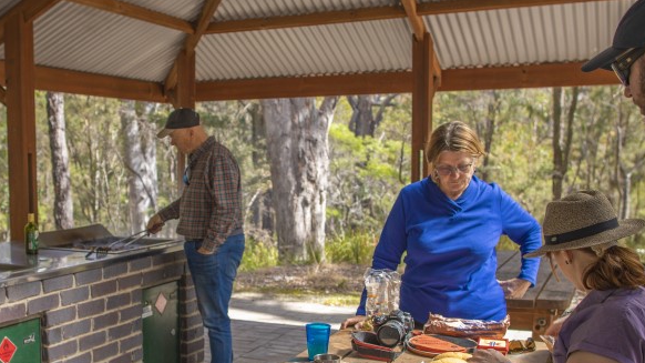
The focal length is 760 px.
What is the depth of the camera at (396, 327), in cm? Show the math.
Endpoints: (373, 327), (414, 327)
Actual span ≈ 16.9 cm
Apparent span = 414 - 373 = 41 px
Depth = focal length × actual span / apparent span = 760 × 16.9 / 41 = 313.3 cm
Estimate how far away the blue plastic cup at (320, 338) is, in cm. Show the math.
Endpoints: (313, 322), (313, 359)
Actual span ≈ 15.0 cm
Apparent span = 359 - 322 = 37 px
Depth = focal length × actual span / apparent span = 760 × 15.0 / 37 = 308.1 cm
